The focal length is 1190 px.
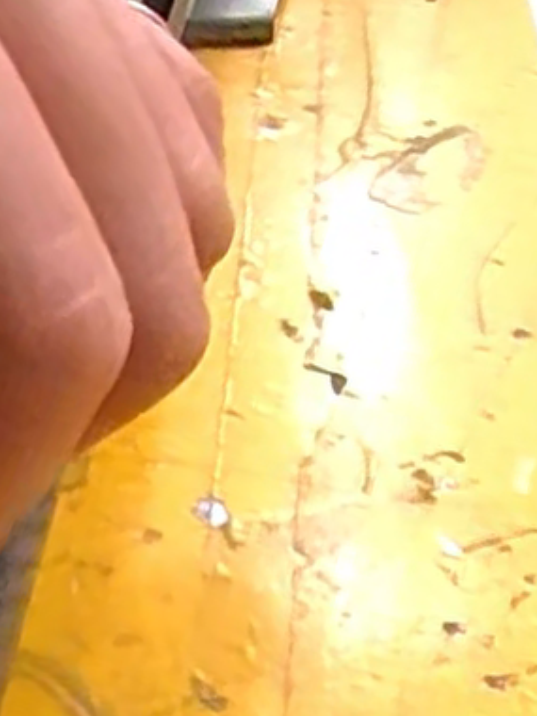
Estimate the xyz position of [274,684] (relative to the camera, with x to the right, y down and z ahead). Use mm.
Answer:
(1, 37, 142)

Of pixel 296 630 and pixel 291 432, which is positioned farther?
pixel 291 432

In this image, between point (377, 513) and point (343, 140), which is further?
point (343, 140)

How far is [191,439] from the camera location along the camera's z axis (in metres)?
0.175

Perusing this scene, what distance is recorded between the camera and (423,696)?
0.138 metres

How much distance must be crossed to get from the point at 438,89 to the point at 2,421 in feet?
0.599

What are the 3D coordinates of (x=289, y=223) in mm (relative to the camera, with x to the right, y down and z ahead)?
(4, -25, 217)

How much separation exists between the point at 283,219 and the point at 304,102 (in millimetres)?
46

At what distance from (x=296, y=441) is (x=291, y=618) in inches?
1.20

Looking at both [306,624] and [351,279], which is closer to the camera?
[306,624]

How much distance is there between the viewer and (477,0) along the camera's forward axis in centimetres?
28.6

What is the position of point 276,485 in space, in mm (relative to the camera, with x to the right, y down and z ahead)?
(1, 17, 166)

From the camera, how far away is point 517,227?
206mm

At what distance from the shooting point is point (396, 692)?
139 millimetres

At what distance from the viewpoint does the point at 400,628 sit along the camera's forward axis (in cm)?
14.6

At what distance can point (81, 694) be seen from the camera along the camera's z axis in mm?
145

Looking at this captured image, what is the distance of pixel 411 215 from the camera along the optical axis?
212 mm

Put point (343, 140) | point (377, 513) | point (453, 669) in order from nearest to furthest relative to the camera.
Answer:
point (453, 669), point (377, 513), point (343, 140)

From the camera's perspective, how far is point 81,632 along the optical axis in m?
0.153

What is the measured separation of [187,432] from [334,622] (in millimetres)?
41

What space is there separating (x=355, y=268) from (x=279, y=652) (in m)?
0.078

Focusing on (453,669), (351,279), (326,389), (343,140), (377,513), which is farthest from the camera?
(343,140)
